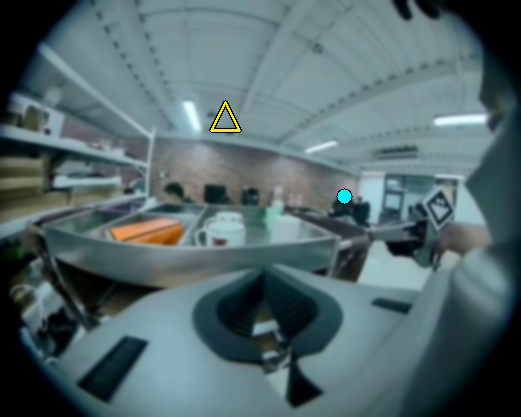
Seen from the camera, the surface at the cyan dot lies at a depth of 5.26 meters.
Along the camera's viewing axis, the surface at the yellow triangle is 2.46 meters out.
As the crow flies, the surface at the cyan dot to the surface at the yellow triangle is 5.87 meters.
